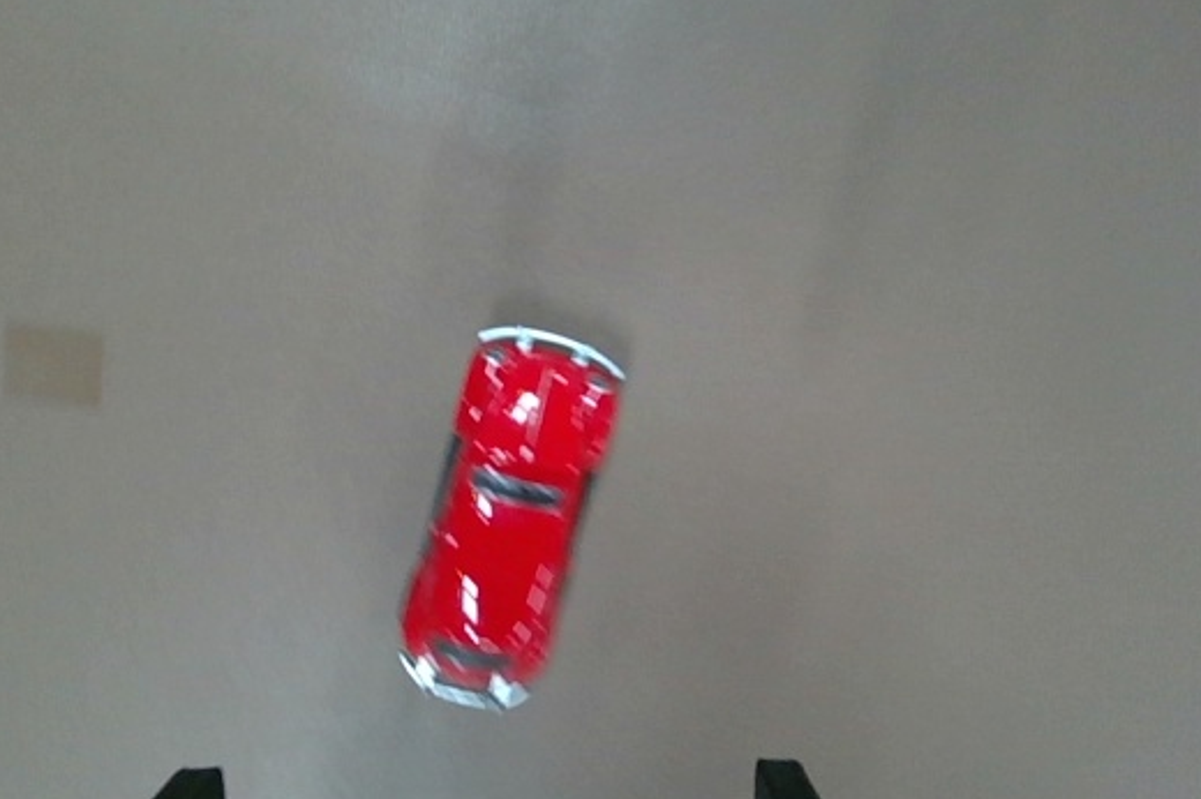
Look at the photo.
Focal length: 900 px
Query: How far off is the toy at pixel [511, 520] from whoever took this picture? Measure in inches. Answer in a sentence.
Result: From where the picture was taken, the toy at pixel [511, 520] is about 10.0 in away.
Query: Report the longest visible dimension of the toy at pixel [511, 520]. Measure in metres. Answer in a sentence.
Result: The longest visible dimension of the toy at pixel [511, 520] is 0.116 m.
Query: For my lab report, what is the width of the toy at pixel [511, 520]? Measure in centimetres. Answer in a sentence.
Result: The toy at pixel [511, 520] is approximately 4.2 cm in width.
